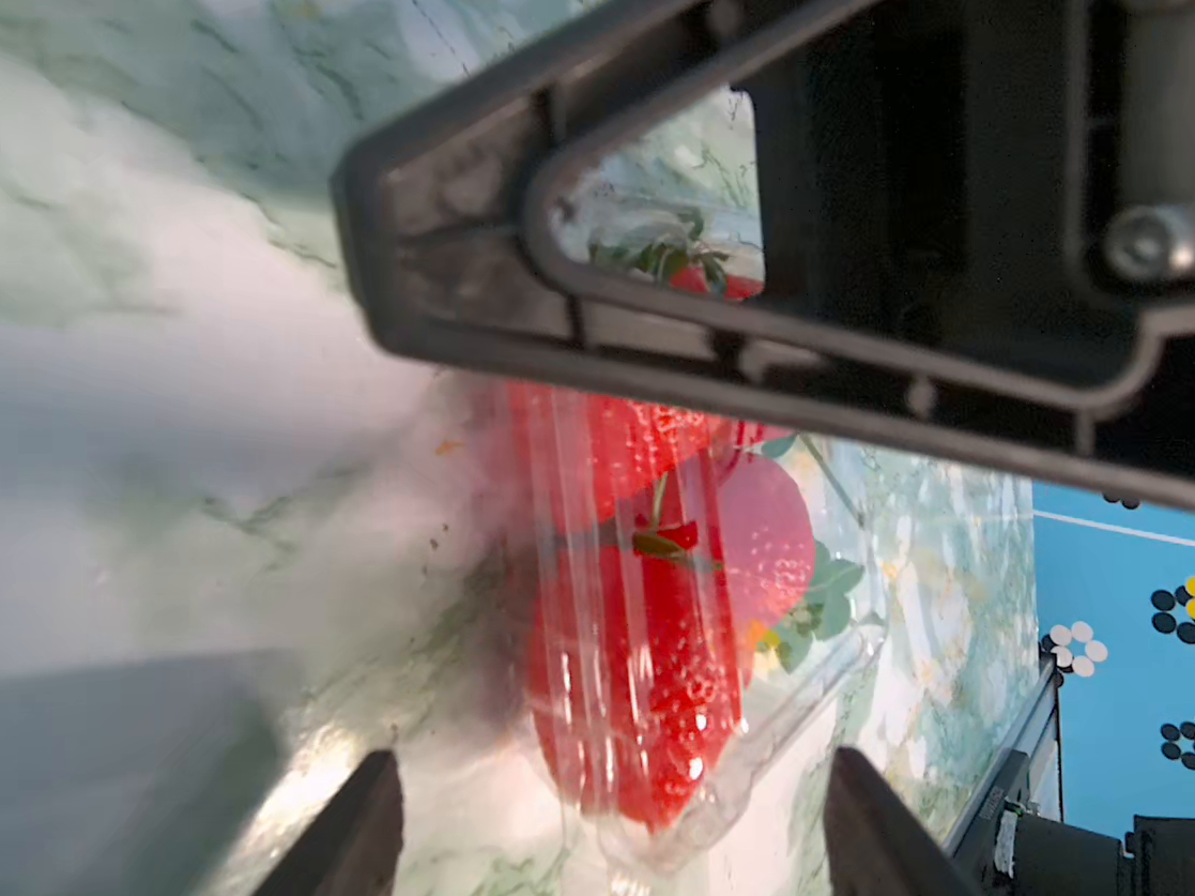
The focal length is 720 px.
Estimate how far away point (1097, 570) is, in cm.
67.1
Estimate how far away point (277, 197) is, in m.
0.103
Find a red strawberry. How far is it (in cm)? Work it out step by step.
Pixel: (633, 671)
Opposite edges: (529, 688), (740, 688)
Span in pixels = 740 − 529 = 211 px
Actual span ≈ 3.8 cm
Depth = focal length × actual span ÷ span in pixels = 720 × 3.8 ÷ 211 = 13.0 cm
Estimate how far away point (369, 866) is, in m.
0.083
